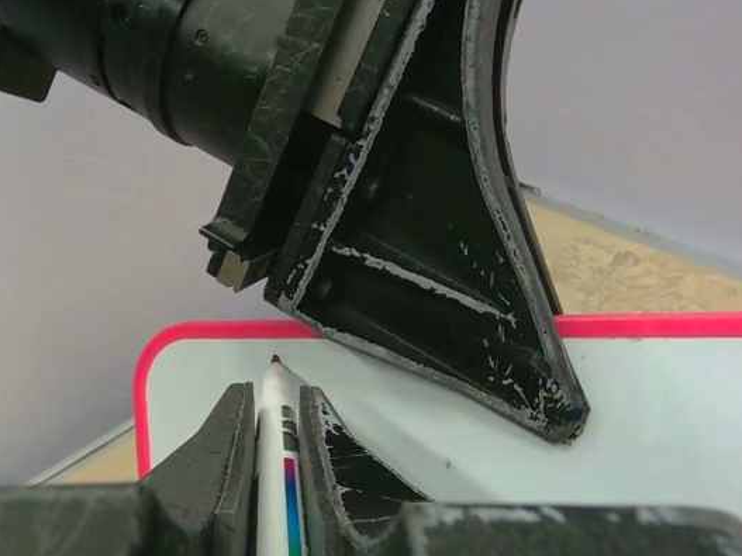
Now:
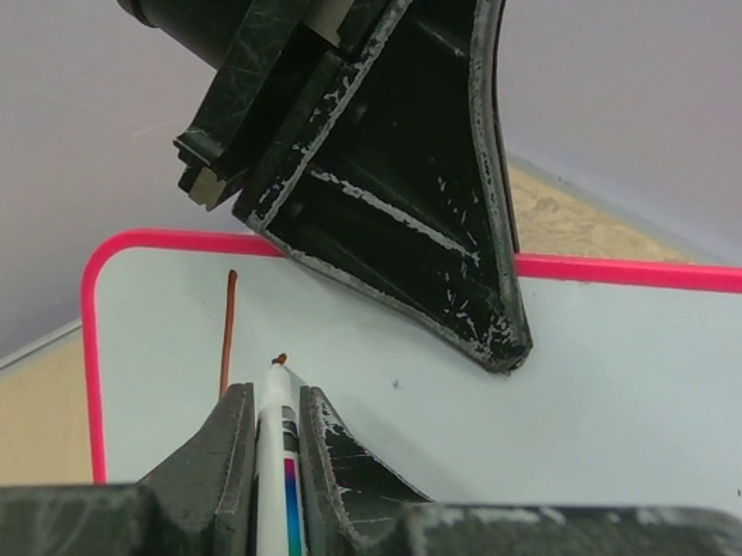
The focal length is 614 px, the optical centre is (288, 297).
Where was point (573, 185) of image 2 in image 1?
[654, 235]
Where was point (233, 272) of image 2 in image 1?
moved
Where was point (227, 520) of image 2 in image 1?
on the gripper
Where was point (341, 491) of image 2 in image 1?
on the gripper
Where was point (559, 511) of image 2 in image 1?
on the gripper
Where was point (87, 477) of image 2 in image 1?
out of view
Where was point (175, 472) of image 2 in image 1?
on the gripper
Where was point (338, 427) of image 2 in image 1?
on the gripper
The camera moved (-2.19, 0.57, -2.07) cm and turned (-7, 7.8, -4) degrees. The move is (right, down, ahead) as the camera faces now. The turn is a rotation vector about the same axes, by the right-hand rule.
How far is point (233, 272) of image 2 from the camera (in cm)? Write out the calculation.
Same point in image 1: it moved, so can't triangulate
Estimated depth ≈ 19.3 cm
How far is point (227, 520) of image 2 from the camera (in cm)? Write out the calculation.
Same point in image 1: it moves with the camera, so can't triangulate
Estimated depth ≈ 7.2 cm
